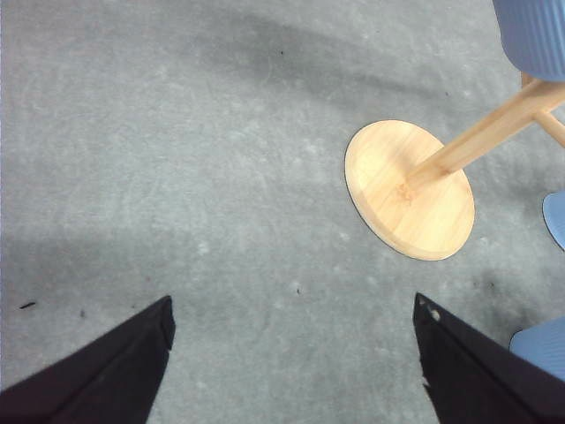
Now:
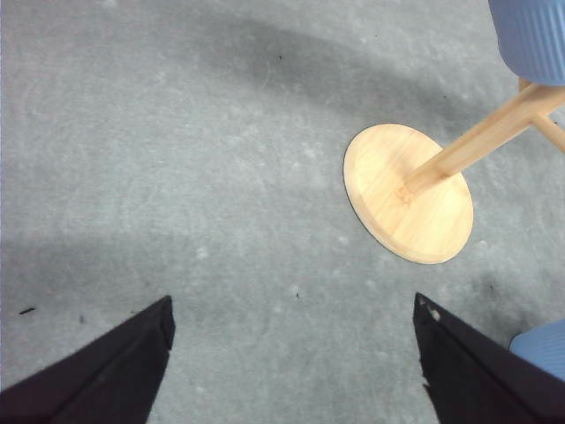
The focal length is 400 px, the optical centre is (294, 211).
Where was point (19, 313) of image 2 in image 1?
[20, 307]
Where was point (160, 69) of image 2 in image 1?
[161, 64]
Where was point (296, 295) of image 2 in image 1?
[296, 291]
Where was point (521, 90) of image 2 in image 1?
[523, 86]
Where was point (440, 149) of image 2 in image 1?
[441, 146]
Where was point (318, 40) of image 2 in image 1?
[319, 35]
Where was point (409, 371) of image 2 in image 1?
[409, 367]
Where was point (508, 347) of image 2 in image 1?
[508, 346]
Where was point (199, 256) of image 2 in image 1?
[199, 252]
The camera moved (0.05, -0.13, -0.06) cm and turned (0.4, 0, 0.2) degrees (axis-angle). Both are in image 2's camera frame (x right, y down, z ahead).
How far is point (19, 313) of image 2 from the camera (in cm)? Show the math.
In image 1: (20, 307)
Lens distortion: small
With the camera's turn undone = (20, 307) rotated by (-0.4, 0, -0.2) degrees = (20, 311)
Parallax in y = 311 − 313 = -2 px, too small to triangulate
Depth ≈ 23.2 cm
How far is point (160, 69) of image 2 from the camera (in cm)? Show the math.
In image 1: (161, 64)
Lens distortion: small
With the camera's turn undone = (161, 64) rotated by (-0.4, 0, -0.2) degrees = (161, 68)
Parallax in x = 161 − 160 = 1 px, too small to triangulate
Depth ≈ 34.4 cm
